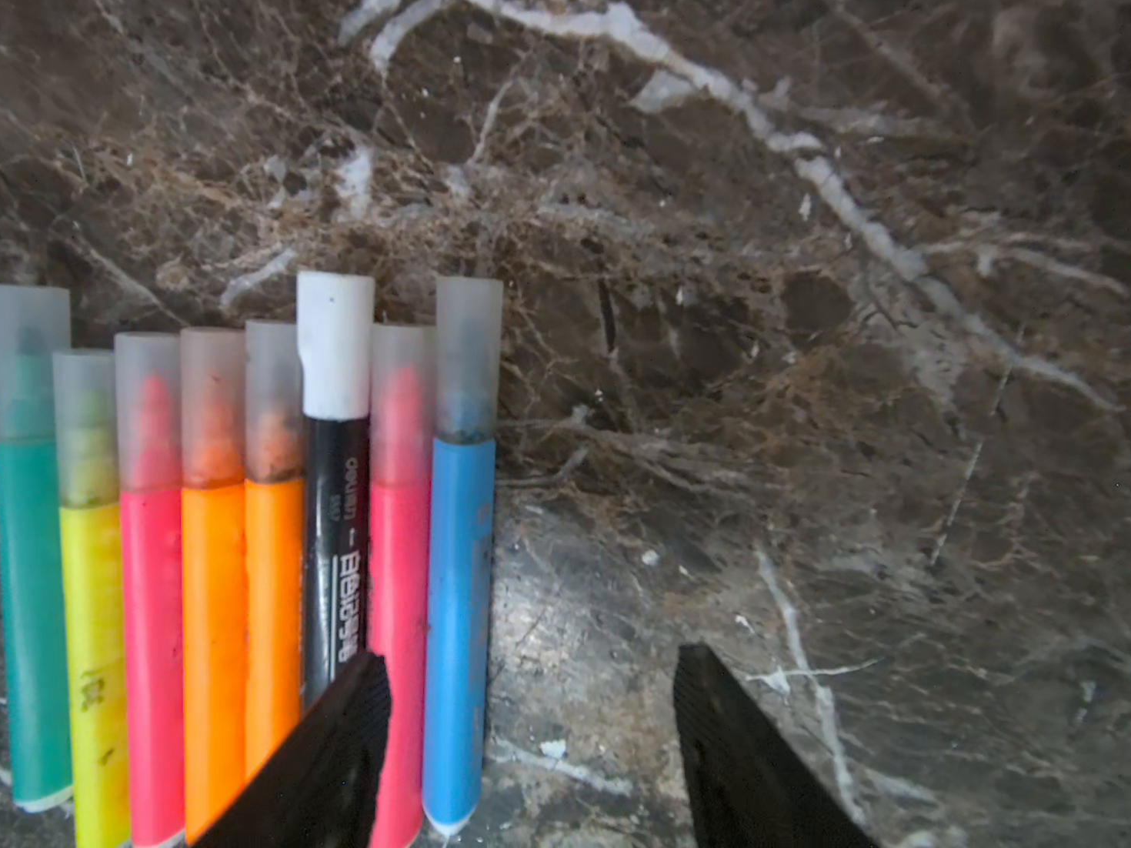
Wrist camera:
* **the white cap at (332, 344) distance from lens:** 11.9 centimetres.
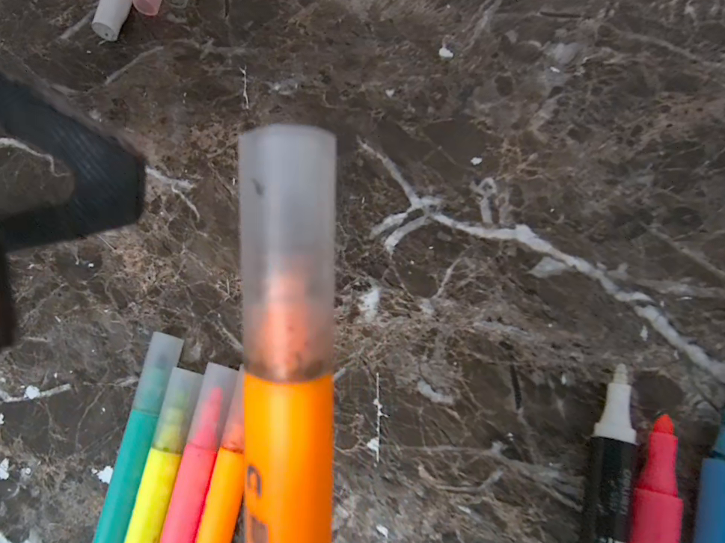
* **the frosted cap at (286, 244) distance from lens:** 7.5 centimetres.
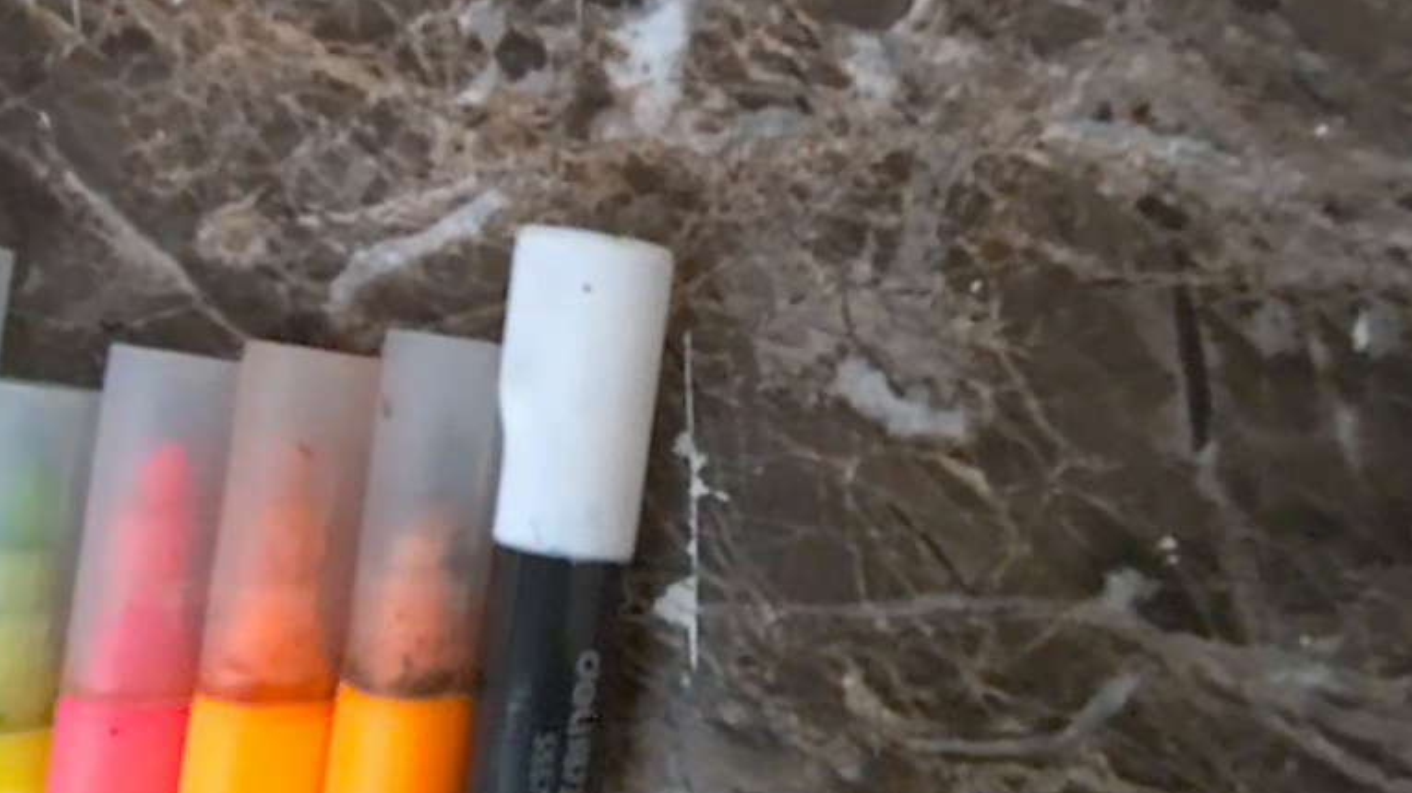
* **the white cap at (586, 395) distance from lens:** 12.7 centimetres.
